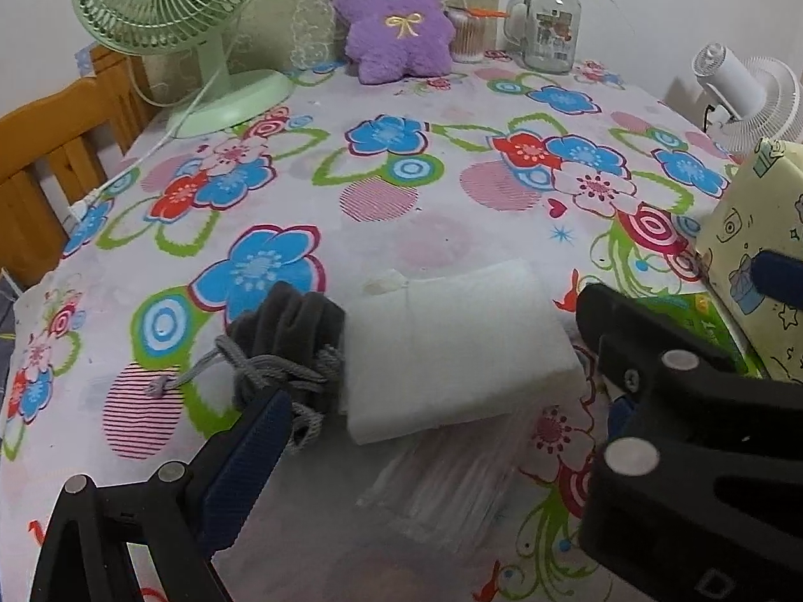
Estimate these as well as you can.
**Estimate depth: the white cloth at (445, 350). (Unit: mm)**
about 140 millimetres

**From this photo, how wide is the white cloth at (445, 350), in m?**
about 0.083 metres

